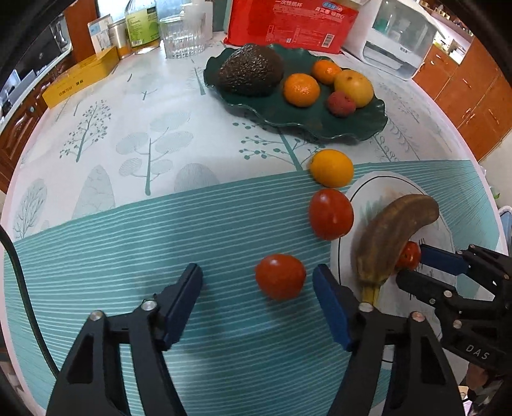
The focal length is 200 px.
distance the larger tomato at (330, 213) and the avocado at (251, 70)
Answer: Roughly 155 millimeters
distance the yellow-orange citrus at (332, 168) and the dark green plate at (288, 118)
Answer: Roughly 74 millimeters
Does the larger tomato at (330, 213) or the dark green plate at (288, 118) sit farther from the camera?
Answer: The dark green plate
will need to grip the small red tomato at (280, 276), how wide is it
Answer: Roughly 30 millimeters
